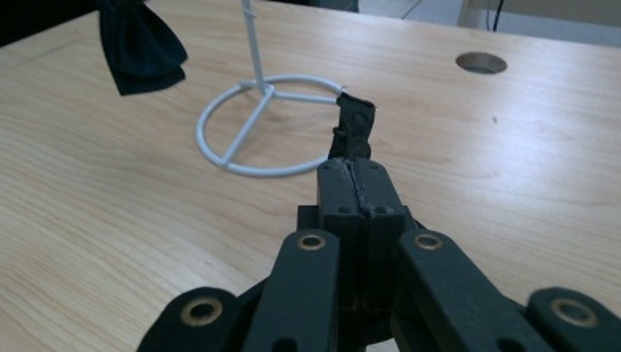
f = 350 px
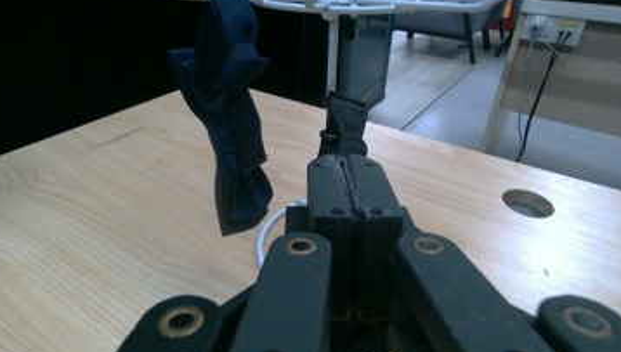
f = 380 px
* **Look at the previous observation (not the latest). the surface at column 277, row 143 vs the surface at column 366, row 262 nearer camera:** The surface at column 366, row 262
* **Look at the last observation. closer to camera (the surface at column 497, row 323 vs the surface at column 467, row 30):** The surface at column 497, row 323
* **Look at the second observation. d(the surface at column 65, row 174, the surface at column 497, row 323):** 480 mm
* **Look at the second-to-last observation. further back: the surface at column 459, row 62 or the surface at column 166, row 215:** The surface at column 459, row 62
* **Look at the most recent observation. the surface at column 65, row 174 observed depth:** 424 mm
